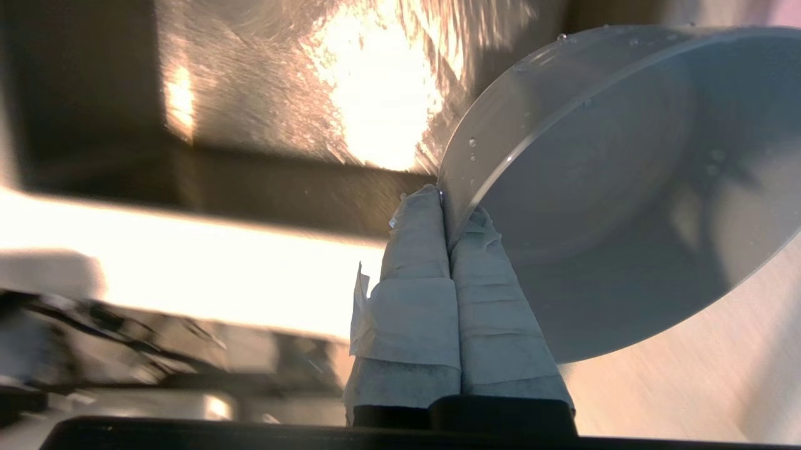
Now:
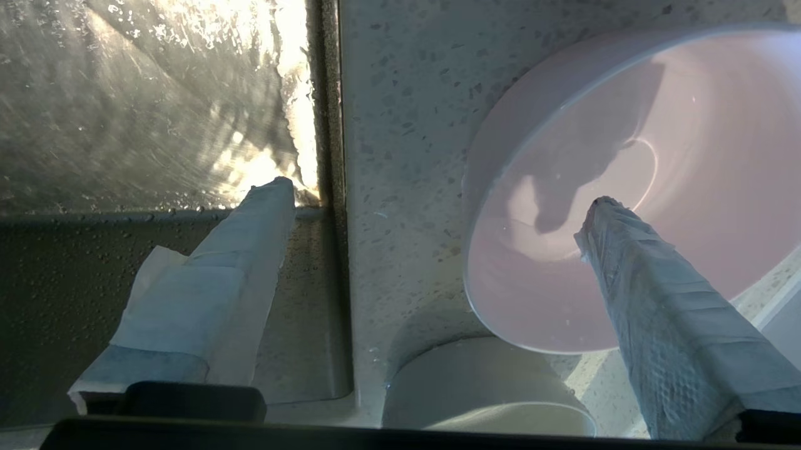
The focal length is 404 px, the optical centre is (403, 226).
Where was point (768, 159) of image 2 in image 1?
out of view
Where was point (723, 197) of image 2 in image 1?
out of view
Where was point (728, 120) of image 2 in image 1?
out of view
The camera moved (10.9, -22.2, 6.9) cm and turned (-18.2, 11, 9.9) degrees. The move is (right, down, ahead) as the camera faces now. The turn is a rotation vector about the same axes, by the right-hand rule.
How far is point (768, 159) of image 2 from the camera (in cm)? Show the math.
Match in image 1: out of view, so can't triangulate
Depth ≈ 13.9 cm
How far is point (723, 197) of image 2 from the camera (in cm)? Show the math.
Match in image 1: out of view, so can't triangulate
Depth ≈ 15.4 cm
